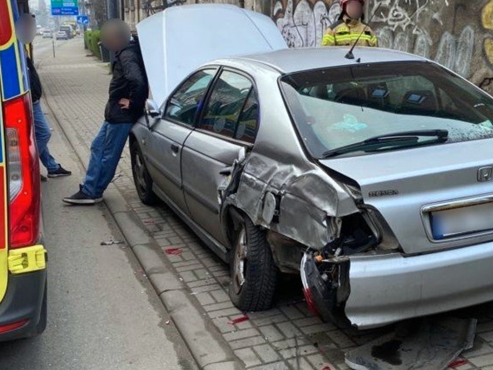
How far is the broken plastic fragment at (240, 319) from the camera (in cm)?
419.9
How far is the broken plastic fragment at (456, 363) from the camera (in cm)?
350.6
